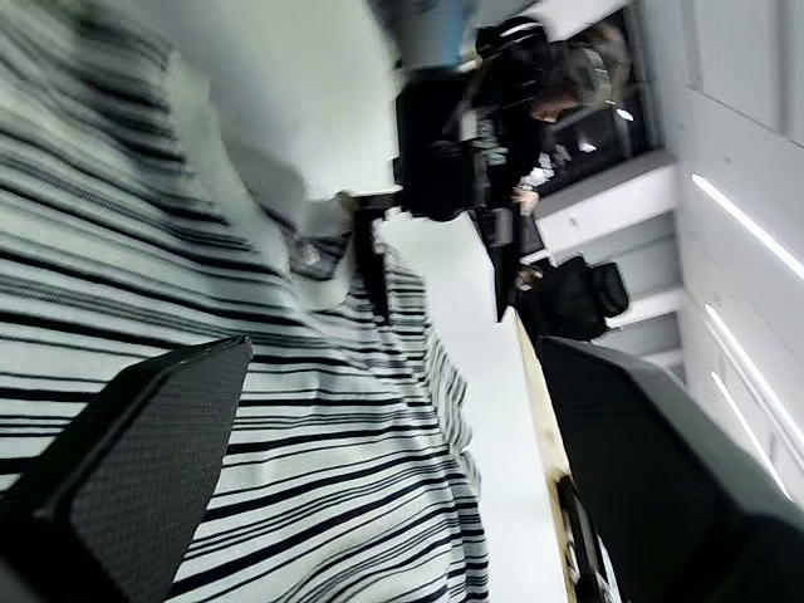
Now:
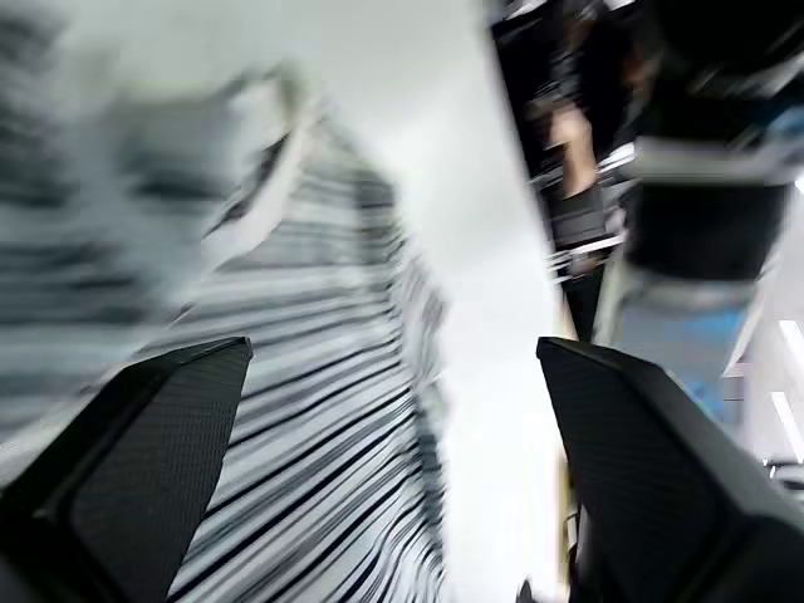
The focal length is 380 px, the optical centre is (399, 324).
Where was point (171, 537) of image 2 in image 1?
on the gripper
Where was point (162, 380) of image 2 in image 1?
on the gripper
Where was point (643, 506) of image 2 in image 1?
on the gripper
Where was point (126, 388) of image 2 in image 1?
on the gripper
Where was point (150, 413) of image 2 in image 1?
on the gripper
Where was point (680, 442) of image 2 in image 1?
on the gripper
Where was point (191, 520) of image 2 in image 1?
on the gripper
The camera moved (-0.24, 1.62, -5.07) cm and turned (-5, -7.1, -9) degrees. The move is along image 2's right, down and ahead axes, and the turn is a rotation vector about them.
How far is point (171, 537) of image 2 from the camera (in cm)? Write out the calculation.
In image 1: it moves with the camera, so can't triangulate
Depth ≈ 6.9 cm
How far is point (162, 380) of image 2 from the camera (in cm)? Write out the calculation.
In image 1: it moves with the camera, so can't triangulate
Depth ≈ 6.6 cm
